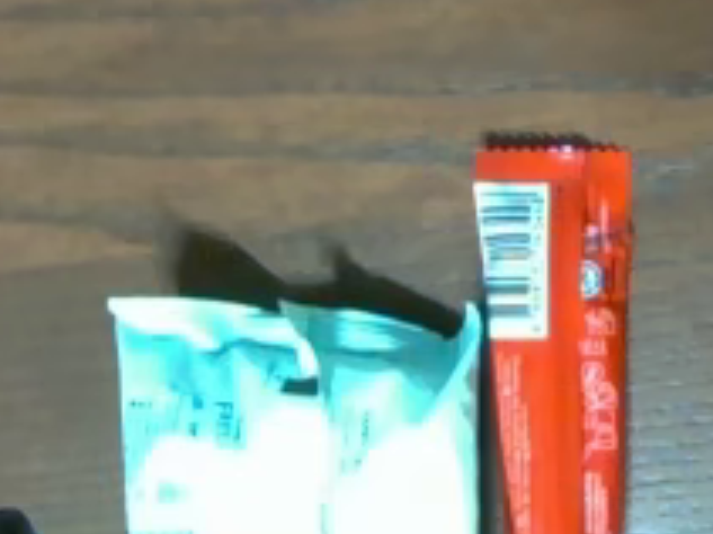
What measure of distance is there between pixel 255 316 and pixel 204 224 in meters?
0.03

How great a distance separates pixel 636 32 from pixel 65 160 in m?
0.14

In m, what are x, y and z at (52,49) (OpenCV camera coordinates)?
(-0.069, -0.052, 0.272)

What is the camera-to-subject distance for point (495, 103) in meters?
0.24

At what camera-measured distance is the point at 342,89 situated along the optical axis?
249mm

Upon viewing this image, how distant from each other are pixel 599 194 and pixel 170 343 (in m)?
0.09

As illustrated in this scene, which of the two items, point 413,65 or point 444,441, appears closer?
point 444,441

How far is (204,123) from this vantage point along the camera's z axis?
0.26 m

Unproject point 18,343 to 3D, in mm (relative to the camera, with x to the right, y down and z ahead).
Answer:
(-76, 17, 277)

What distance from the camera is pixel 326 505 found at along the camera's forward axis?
0.23 meters

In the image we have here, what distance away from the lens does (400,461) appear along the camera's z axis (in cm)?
22.2

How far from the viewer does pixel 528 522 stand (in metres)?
0.22

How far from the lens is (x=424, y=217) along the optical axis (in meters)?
0.24

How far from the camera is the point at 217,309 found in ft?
0.79

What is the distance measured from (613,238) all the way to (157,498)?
0.11 metres

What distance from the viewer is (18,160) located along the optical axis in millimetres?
275

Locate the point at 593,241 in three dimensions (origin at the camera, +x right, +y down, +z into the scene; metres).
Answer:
(0.050, -0.005, 0.225)

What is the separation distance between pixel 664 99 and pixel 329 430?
0.10 m
